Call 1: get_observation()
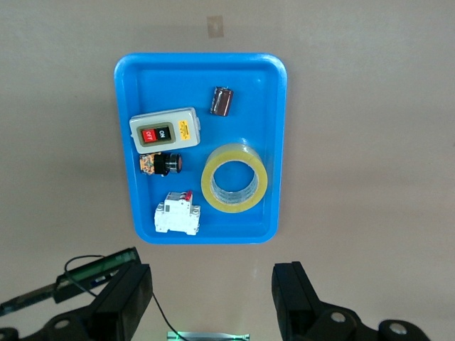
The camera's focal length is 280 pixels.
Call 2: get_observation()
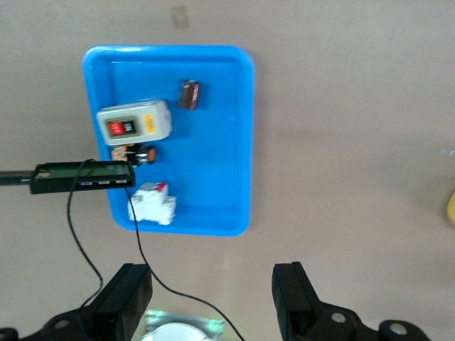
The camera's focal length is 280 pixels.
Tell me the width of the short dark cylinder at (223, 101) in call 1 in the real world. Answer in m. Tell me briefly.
The width across the short dark cylinder at (223, 101) in call 1 works out to 0.029 meters.
